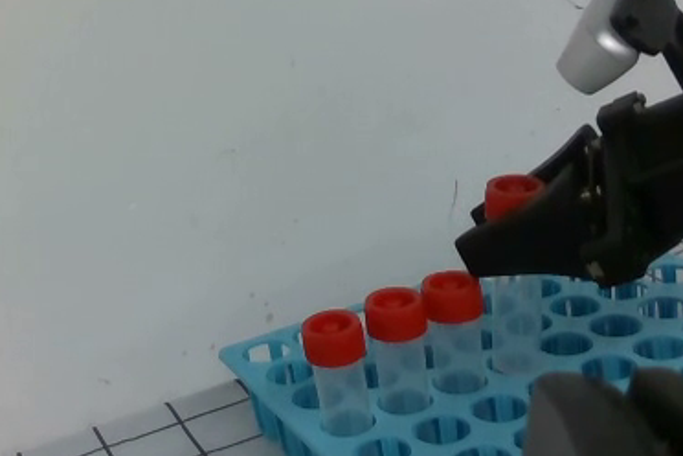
Depth of the red cap @ x=335, y=335 from the viewer? 0.499 m
How wide do my fingers need to spread to hold the red cap @ x=335, y=335? 0.028 m
